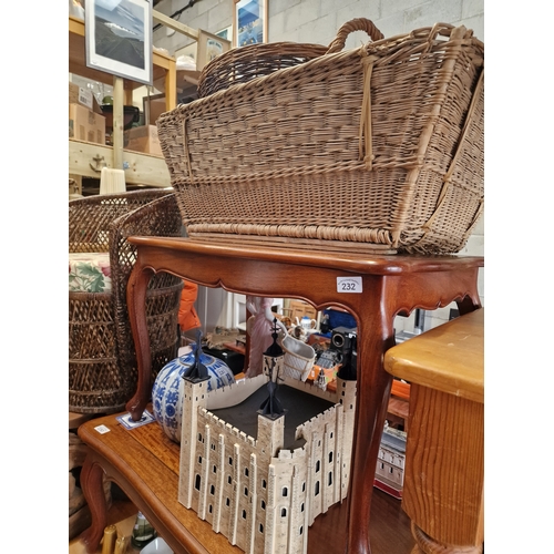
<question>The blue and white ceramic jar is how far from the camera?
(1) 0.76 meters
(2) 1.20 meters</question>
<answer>2</answer>
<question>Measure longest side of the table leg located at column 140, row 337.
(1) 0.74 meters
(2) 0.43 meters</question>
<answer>2</answer>
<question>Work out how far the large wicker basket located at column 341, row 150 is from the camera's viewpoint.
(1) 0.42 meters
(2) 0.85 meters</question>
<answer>2</answer>
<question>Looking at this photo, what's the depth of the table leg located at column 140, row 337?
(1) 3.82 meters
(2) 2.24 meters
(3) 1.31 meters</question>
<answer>3</answer>
